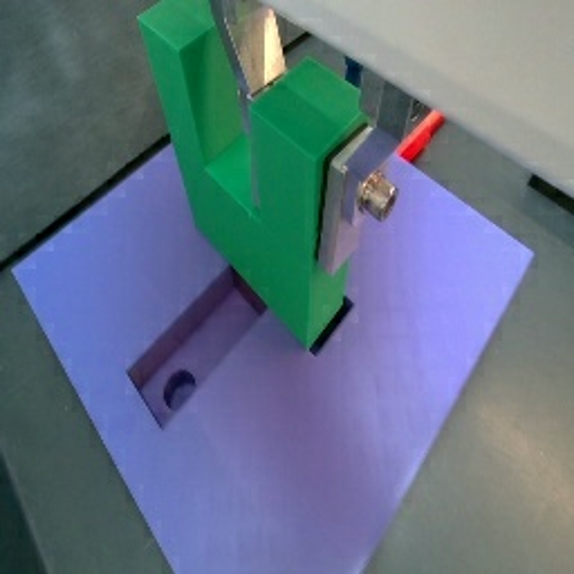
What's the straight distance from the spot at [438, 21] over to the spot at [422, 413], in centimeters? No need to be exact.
Around 15 cm.
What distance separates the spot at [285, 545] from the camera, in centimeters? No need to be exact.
Around 15 cm.
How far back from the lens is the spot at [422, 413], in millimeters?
Around 173 mm.
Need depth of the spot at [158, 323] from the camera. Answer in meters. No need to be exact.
Around 0.20 m.
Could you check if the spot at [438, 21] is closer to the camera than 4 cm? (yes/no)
No.
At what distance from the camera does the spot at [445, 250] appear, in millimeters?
Around 215 mm.
